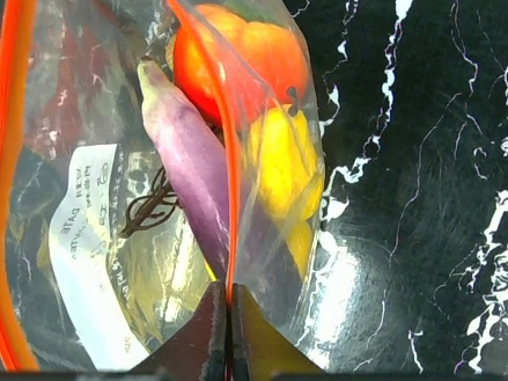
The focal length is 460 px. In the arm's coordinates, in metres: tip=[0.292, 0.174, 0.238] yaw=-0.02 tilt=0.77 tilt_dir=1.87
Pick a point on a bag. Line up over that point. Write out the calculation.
Bag: at (109, 1)
Spot straight below the gripper: (314, 214)
Error right in the picture ≈ -0.166 m
Error up in the picture ≈ 0.172 m
Picture right, in the arm's axes = (cos(yaw), sin(yaw)) = (cos(-0.02), sin(-0.02)) = (1.000, -0.020)
Picture up, in the arm's axes = (-sin(yaw), cos(yaw)) = (0.020, 1.000)
Move = error right × picture right + error up × picture up = -0.166 × (1.000, -0.020) + 0.172 × (0.020, 1.000) = (-0.163, 0.175) m
Goal = tip + move = (0.292, 0.174) + (-0.163, 0.175) = (0.129, 0.349) m
Distance to move = √((-0.163)² + 0.175²) = 0.239 m
Lined up already (within 0.02 m)? 0.239 ≥ 0.02, so no
